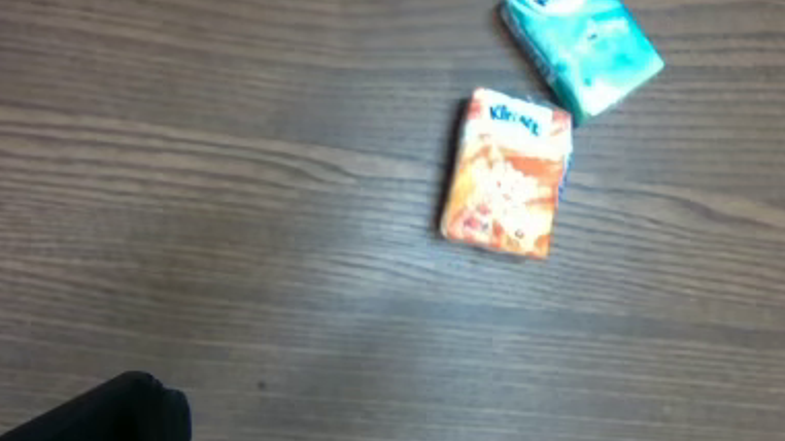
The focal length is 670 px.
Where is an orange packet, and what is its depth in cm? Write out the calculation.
Pixel: (514, 155)
Opposite edges: (492, 247), (526, 101)
Size in pixels = sqrt((526 - 492)^2 + (247 - 101)^2) = 150 px
Physical size ≈ 7.2 cm
Distance = focal length * physical size / size in pixels = 670 * 7.2 / 150 = 32.2 cm
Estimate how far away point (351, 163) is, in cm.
33.2
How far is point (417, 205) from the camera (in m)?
0.337
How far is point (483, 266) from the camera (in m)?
0.340
